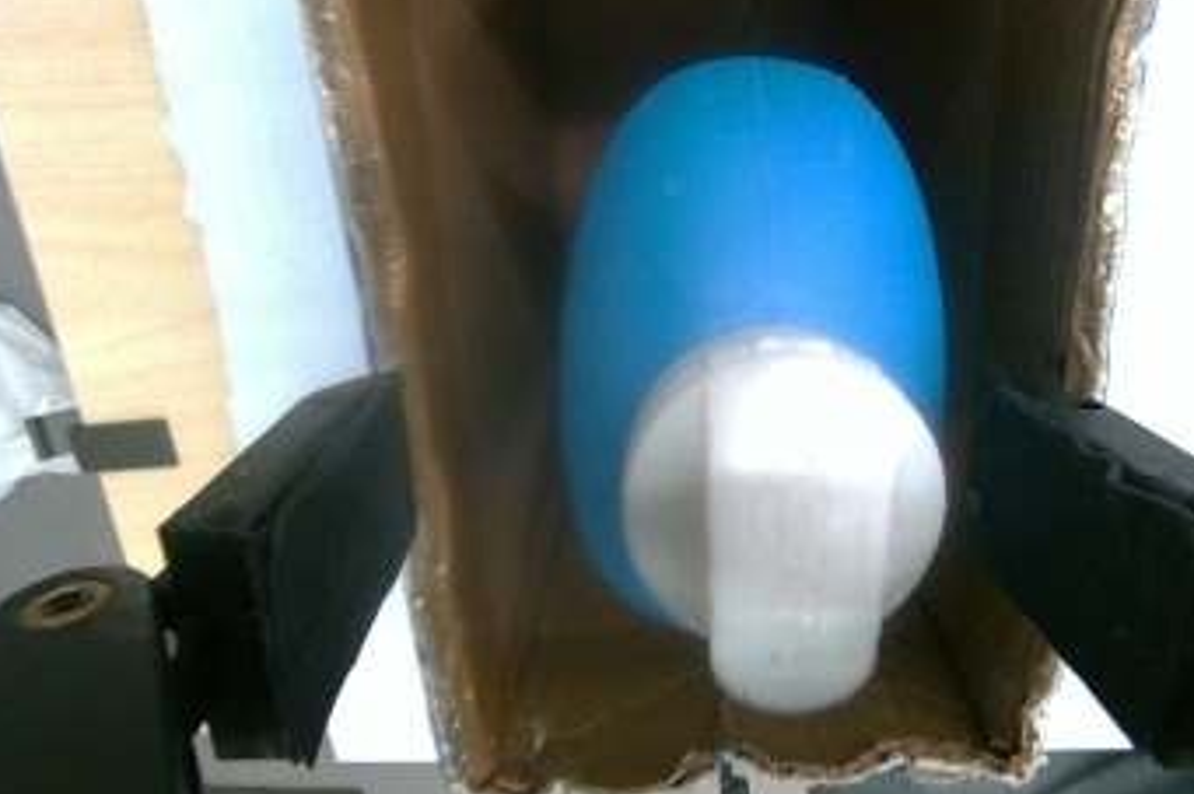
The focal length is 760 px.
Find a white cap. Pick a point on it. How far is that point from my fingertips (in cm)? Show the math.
Where the fingertips would meet: at (681, 442), depth ≈ 11.4 cm
White cap: at (782, 484), depth ≈ 6.8 cm
Ahead = object depth - fingertip depth = 6.8 - 11.4 = -4.6 cm
Right of the fingertips ≈ 0.5 cm
Down from the fingertips ≈ 0.1 cm
Total distance = √(ahead² + right² + down²) = √((-4.6)² + 0.5² + 0.1²) = 4.6 cm
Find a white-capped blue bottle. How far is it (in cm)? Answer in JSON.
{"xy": [754, 348], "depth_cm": 7.6}
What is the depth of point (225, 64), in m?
0.255
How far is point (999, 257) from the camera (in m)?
0.116
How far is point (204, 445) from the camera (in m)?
0.314
